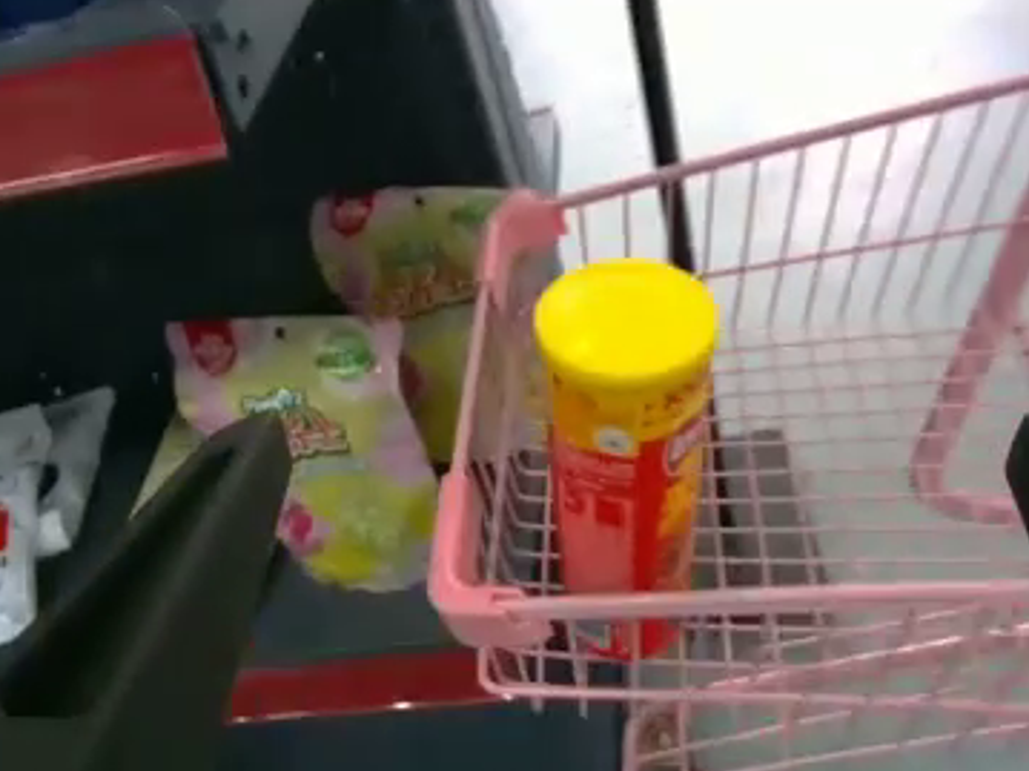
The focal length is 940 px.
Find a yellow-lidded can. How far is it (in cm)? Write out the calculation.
Pixel: (623, 322)
Endpoints: (551, 427), (706, 427)
Apparent size = 706 - 551 = 155 px
Actual size: about 6.1 cm
Depth = focal length * actual size / apparent size = 940 * 6.1 / 155 = 37.0 cm
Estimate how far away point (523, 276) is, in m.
0.605
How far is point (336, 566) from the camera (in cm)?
66.4
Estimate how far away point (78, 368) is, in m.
0.842
